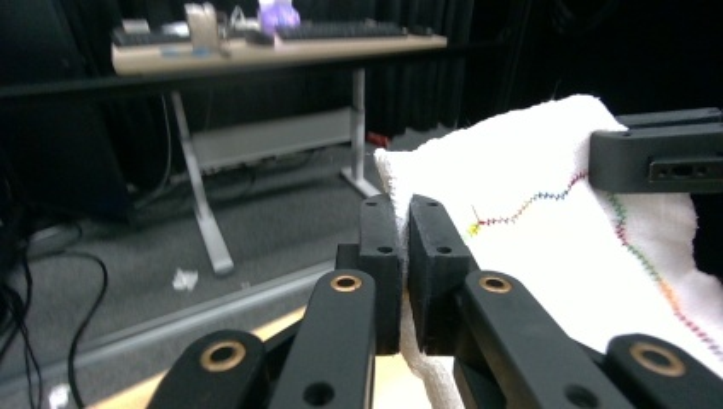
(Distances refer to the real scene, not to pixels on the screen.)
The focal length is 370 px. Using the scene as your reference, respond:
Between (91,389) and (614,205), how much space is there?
4.062ft

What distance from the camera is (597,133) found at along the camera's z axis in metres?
0.142

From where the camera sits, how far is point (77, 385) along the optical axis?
3.160 feet

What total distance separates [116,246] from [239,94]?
2.779 feet

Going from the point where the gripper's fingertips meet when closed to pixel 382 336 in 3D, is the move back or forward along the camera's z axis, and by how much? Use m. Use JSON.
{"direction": "back", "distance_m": 0.033}

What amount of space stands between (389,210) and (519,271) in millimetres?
64

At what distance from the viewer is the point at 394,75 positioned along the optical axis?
221.7cm

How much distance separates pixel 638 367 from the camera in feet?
0.163

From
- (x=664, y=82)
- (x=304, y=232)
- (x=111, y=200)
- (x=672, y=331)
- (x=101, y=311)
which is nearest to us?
(x=672, y=331)

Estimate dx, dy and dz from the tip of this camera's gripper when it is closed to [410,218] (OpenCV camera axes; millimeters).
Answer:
(3, -4, -13)

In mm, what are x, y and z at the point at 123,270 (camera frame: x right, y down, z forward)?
(-865, 236, 1334)

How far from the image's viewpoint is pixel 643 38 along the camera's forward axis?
1.033 metres

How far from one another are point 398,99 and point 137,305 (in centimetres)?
175.0

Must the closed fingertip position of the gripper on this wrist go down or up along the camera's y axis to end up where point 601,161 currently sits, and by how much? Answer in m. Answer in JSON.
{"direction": "up", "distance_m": 0.024}

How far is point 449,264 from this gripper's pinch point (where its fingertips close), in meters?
0.039

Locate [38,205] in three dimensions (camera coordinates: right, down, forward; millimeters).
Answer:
(-1285, 1, 1457)

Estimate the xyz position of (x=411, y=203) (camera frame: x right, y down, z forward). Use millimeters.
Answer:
(14, 0, 101)

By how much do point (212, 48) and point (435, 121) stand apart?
1.837 meters

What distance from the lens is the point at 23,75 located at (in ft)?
3.577

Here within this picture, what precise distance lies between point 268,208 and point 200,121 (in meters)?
0.493

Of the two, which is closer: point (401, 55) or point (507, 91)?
point (401, 55)

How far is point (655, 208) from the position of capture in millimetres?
149

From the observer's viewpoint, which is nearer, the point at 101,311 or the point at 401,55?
the point at 401,55

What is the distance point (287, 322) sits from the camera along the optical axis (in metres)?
0.400

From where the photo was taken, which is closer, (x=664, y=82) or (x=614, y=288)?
(x=614, y=288)

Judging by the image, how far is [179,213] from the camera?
163.8 cm

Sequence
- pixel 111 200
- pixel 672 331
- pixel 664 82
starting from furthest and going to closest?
pixel 111 200 > pixel 664 82 > pixel 672 331
